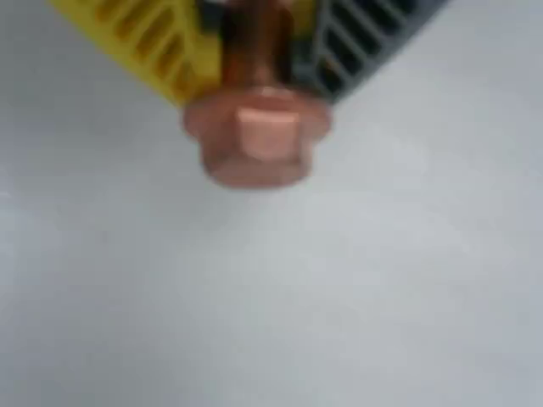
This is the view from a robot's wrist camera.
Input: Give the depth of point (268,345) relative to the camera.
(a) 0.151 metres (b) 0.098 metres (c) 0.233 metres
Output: (a)
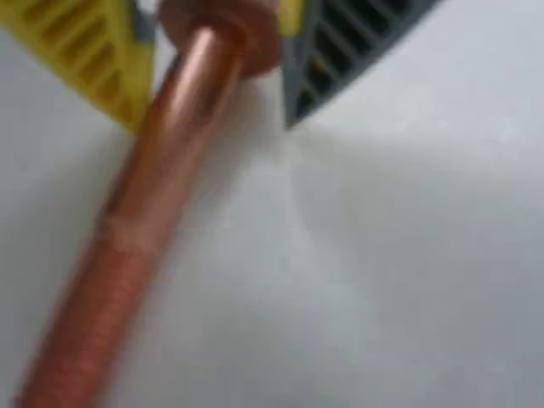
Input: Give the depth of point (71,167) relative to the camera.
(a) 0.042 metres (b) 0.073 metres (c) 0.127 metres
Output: (c)
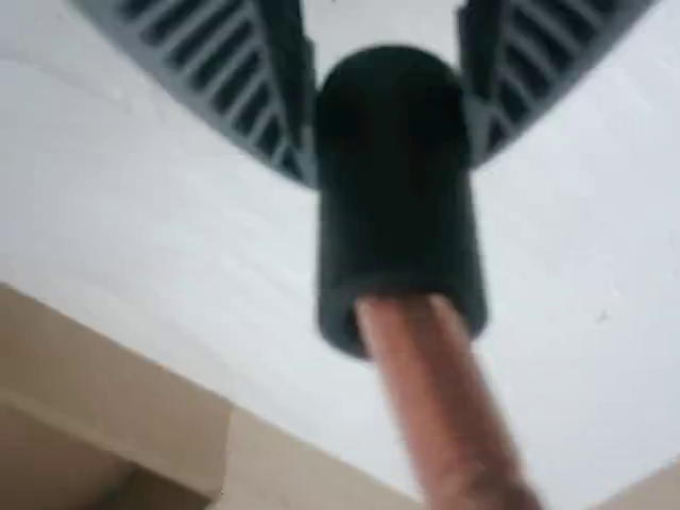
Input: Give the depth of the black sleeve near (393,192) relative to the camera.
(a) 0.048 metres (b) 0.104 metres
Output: (b)
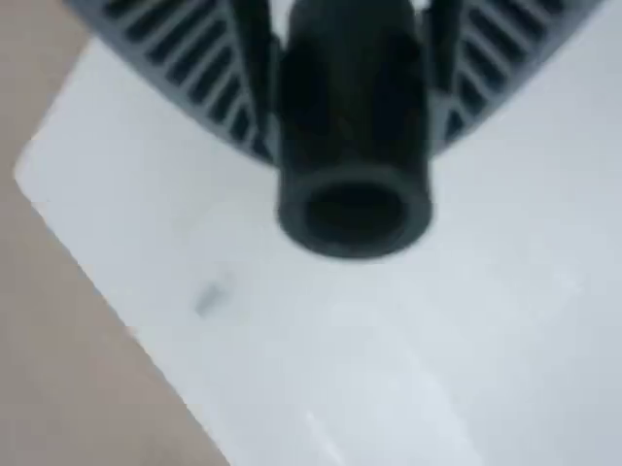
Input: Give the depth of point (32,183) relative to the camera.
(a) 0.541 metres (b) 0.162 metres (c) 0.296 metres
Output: (c)
